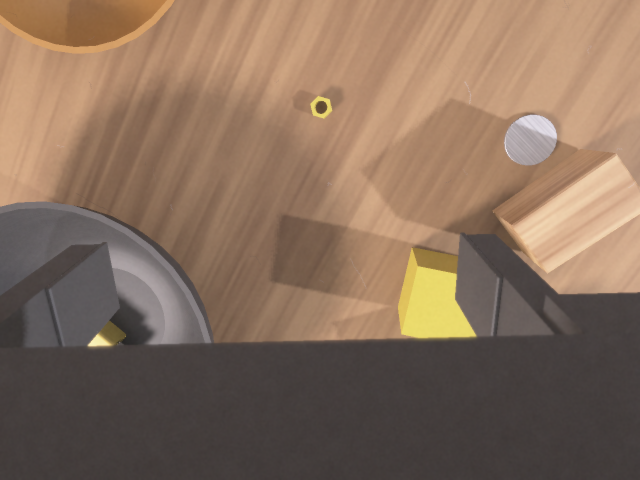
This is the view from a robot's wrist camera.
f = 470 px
| the nut at 314,107 depth estimate | 9.2 inches |
| true distance the coin at 530,140 to the block at 431,297 | 3.6 inches |
| line length the nut at 314,107 to the point at 211,270 | 4.2 inches |
